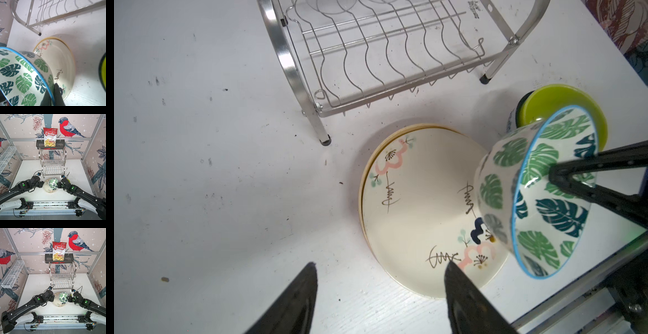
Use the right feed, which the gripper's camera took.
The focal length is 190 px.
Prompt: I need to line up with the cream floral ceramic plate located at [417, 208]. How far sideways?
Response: Right: 5.3 cm.

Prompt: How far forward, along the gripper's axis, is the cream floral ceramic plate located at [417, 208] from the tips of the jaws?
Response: About 13.9 cm.

